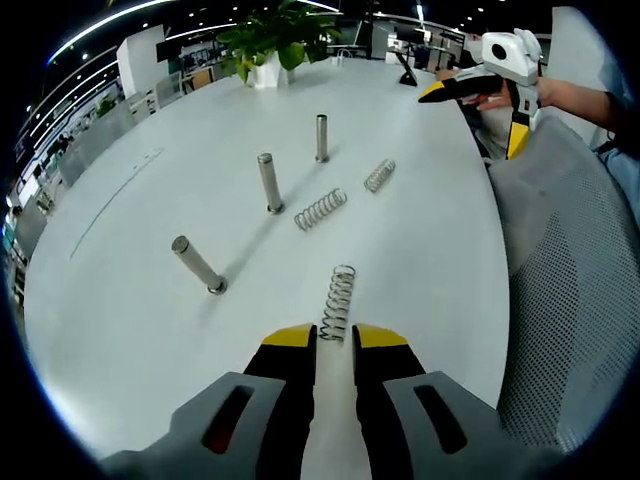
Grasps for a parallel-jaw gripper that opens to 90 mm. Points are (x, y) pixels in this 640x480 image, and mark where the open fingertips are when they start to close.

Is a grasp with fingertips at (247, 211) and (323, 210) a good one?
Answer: No

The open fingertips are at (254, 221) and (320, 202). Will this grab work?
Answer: No

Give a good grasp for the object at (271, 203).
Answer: [[252, 195], [287, 177]]

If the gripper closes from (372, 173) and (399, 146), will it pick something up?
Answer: No

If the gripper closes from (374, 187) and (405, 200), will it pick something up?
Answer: No

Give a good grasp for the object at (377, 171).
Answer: [[365, 171], [395, 184]]

